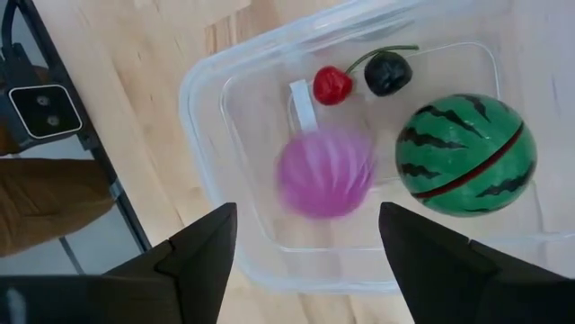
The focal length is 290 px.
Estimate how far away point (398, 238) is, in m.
0.094
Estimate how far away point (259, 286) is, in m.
0.275
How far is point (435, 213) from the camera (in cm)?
19.9
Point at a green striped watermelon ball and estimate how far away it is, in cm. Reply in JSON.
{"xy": [465, 154], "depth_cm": 12.6}
